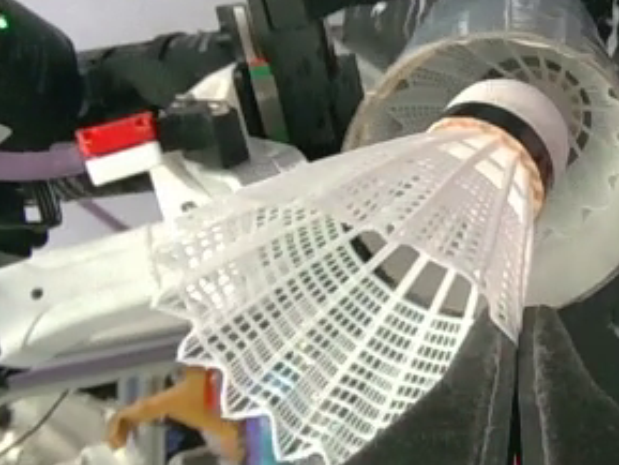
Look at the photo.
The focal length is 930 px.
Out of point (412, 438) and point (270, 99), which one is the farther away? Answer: I think point (270, 99).
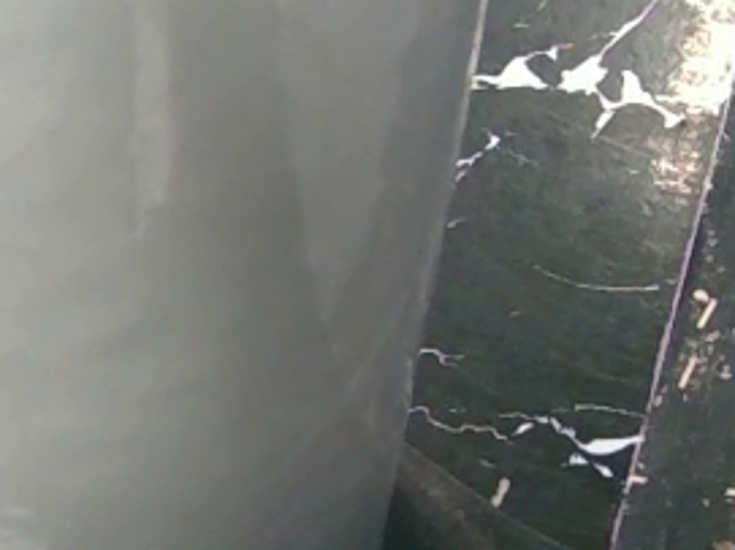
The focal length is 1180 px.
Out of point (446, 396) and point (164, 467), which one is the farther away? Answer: I think point (446, 396).
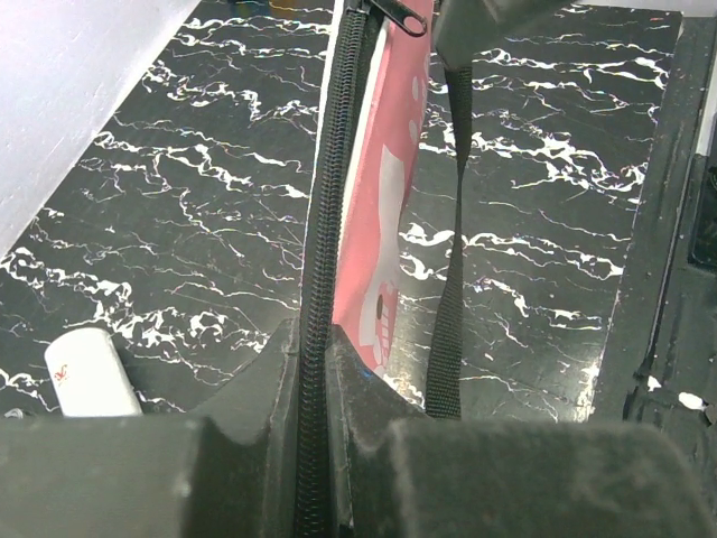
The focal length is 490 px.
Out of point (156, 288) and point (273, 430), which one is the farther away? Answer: I think point (156, 288).
